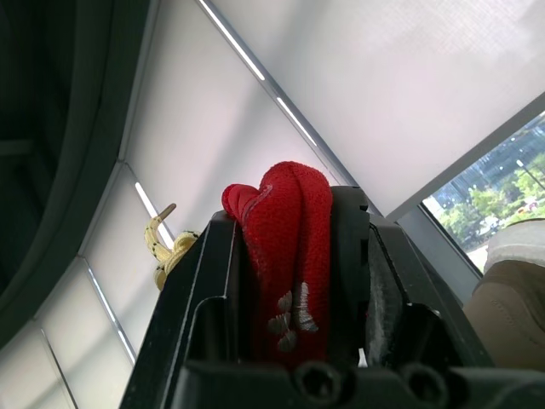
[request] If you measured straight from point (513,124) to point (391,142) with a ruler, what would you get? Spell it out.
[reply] twenty-eight centimetres
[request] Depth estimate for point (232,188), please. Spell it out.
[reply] nine centimetres
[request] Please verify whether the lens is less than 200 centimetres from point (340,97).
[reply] yep
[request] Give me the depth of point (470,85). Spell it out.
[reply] seventy-nine centimetres
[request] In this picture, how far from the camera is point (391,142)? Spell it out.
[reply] ninety-three centimetres
